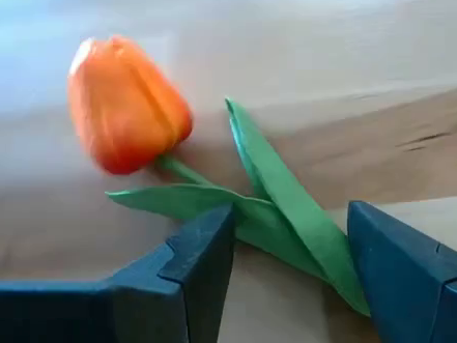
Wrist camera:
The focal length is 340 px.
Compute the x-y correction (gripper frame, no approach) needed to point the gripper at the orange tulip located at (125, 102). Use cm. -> Move the gripper 5 centimeters to the left and 4 centimeters up.
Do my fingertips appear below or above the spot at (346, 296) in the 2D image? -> The fingertips appear above the spot at (346, 296) in the 2D image.
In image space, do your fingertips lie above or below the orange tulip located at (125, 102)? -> In the photo, the fingertips are below the orange tulip located at (125, 102).
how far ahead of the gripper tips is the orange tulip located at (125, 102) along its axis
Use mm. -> Around 9 millimeters to go.
